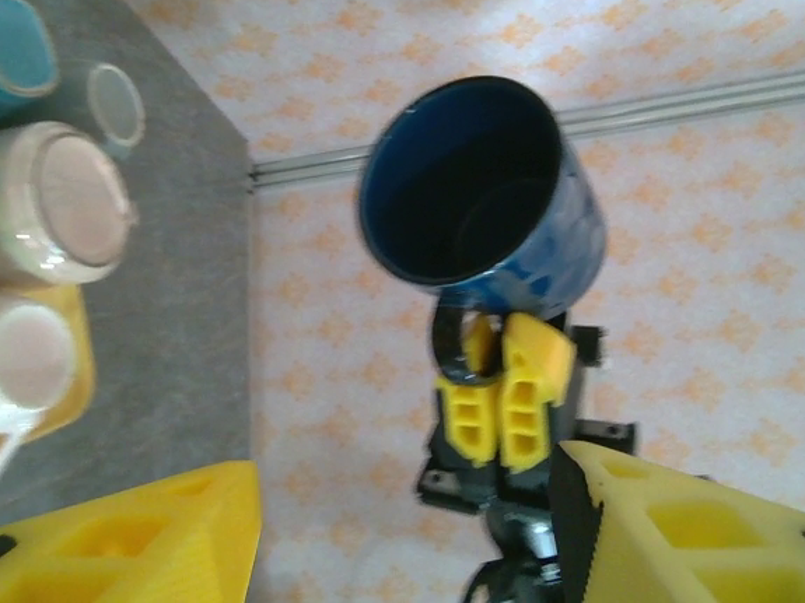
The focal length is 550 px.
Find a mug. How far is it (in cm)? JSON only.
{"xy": [479, 211], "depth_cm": 28.2}
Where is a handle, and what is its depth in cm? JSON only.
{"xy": [13, 438], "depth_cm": 26.6}
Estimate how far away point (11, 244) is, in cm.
25.4
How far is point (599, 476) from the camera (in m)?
0.077
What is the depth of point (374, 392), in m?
0.790
